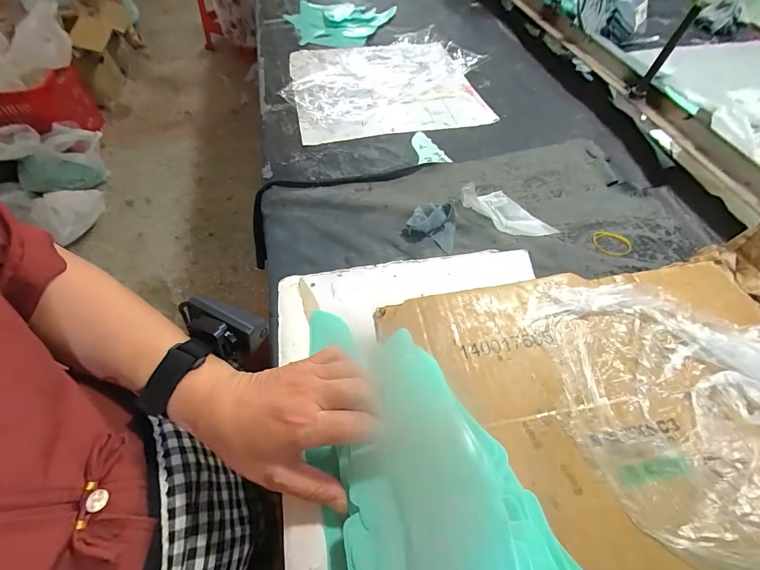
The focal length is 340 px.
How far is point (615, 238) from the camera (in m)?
0.429
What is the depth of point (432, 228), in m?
0.425
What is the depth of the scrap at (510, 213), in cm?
45.1
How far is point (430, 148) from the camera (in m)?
0.532
